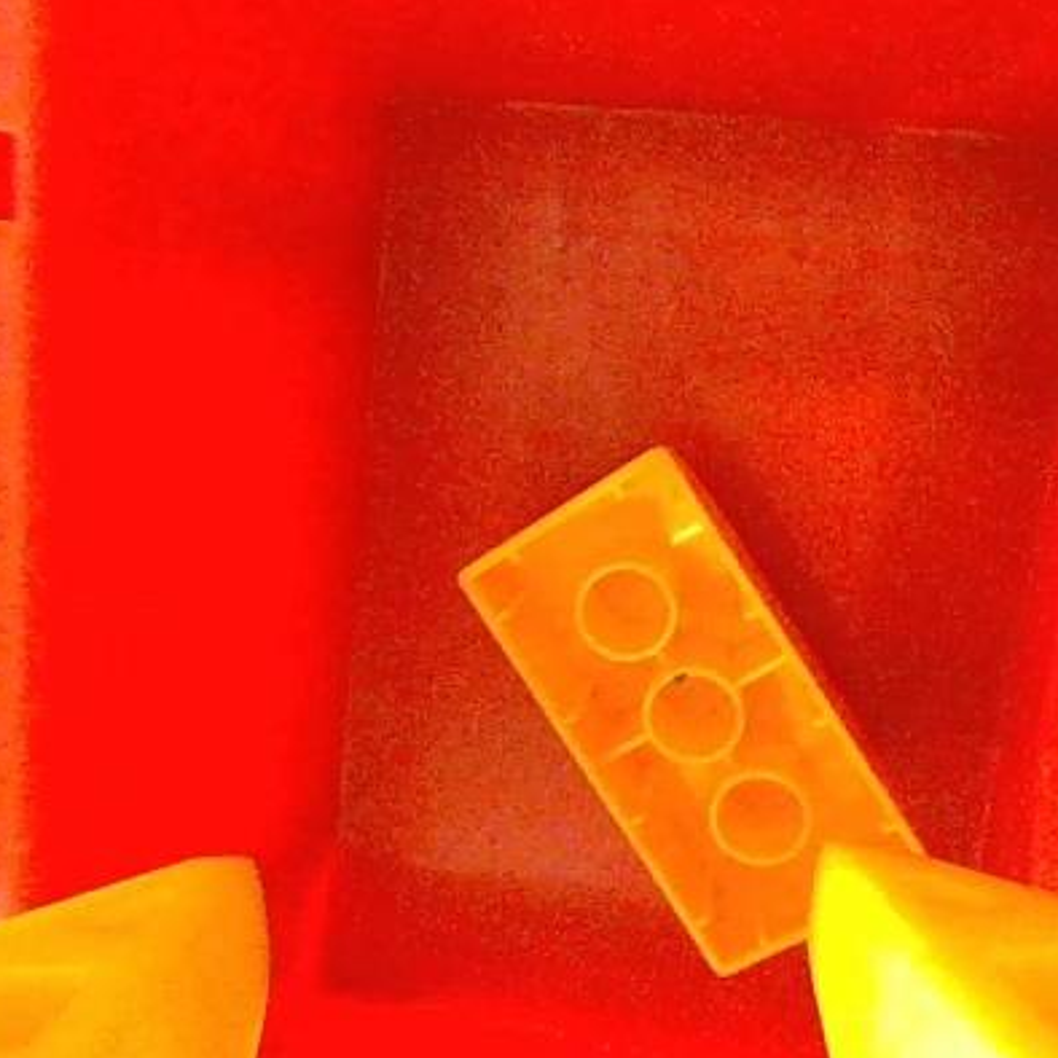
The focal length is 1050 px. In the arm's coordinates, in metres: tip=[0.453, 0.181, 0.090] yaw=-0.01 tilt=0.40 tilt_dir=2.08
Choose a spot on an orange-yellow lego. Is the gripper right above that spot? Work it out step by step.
Orange-yellow lego: at (621, 605)
Spot straight below the gripper: (607, 741)
Error right in the image ~ 0.002 m
Error up in the image ~ 0.018 m
Image right, in the arm's axes = (cos(yaw), sin(yaw)) = (cos(-0.01), sin(-0.01)) = (1.000, -0.010)
Image up, in the arm's axes = (-sin(yaw), cos(yaw)) = (0.010, 1.000)
Move = error right * image right + error up * image up = 0.002 * (1.000, -0.010) + 0.018 * (0.010, 1.000) = (0.002, 0.018) m
New position = tip + move = (0.453, 0.181) + (0.002, 0.018) = (0.455, 0.199) m
Distance to move = sqrt(0.002**2 + 0.018**2) = 0.018 m
Lined up (within 0.02 m)? 0.018 < 0.02, so yes
